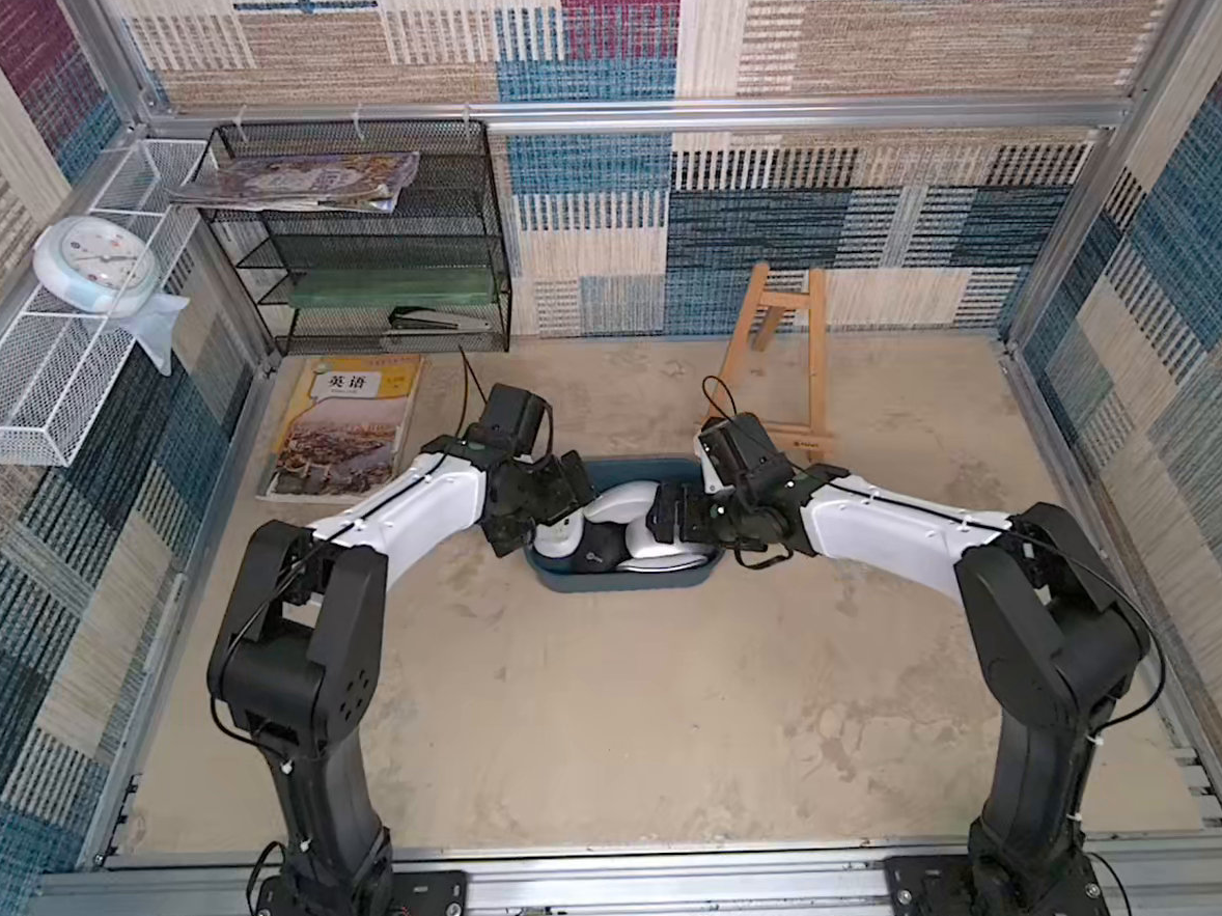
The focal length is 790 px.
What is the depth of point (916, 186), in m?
1.067
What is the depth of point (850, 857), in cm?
80.5
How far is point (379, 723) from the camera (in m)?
0.868
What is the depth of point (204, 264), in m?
1.080
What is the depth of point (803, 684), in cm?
89.1
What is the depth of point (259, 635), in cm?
50.4
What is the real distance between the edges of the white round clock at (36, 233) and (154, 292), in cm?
10.8
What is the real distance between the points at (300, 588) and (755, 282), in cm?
64.6
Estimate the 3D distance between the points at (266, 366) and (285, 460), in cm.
23.4
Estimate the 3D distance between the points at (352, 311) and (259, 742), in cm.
78.7
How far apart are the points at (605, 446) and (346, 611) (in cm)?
63.3
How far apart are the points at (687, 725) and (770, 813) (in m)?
0.119
